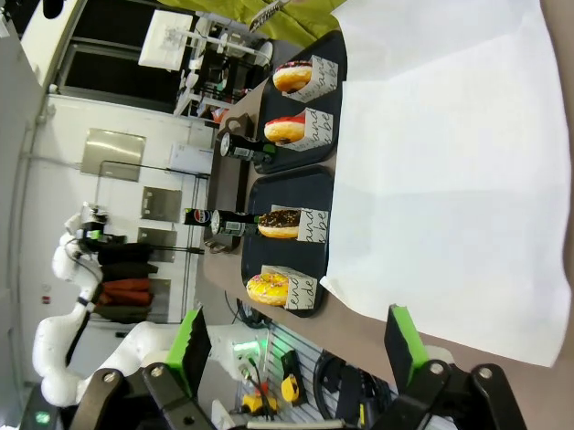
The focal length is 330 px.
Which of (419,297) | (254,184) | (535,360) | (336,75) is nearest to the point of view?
(535,360)

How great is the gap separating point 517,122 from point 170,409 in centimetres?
35.3

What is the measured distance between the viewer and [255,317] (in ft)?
3.250

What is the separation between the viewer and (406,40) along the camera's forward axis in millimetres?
402

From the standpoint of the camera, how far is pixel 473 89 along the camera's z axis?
31.2 centimetres

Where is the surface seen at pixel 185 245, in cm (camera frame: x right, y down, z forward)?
(-125.9, 36.9, 395.1)

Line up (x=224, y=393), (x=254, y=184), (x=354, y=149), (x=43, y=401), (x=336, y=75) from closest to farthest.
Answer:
(x=354, y=149)
(x=336, y=75)
(x=254, y=184)
(x=224, y=393)
(x=43, y=401)

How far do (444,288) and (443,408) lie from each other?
0.261 metres

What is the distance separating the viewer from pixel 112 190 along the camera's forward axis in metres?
3.575

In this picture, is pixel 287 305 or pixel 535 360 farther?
pixel 287 305

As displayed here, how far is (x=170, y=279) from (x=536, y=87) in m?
4.092

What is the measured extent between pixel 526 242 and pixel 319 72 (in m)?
0.430

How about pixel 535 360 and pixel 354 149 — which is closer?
pixel 535 360

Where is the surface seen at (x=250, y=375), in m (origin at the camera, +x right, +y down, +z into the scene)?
(-0.111, 0.489, 0.924)

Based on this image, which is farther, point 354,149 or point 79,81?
point 79,81

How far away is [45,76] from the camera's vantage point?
2913 millimetres

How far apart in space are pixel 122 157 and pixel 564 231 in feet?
13.619

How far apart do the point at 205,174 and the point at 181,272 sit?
1256mm

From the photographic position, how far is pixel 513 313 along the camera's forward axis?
24.8cm

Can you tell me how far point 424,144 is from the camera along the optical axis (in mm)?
369

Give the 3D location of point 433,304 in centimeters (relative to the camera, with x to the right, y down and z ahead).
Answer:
(16.1, 9.8, 33.0)

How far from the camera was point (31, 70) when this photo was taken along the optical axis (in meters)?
2.508

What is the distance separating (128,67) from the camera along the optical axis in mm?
3674
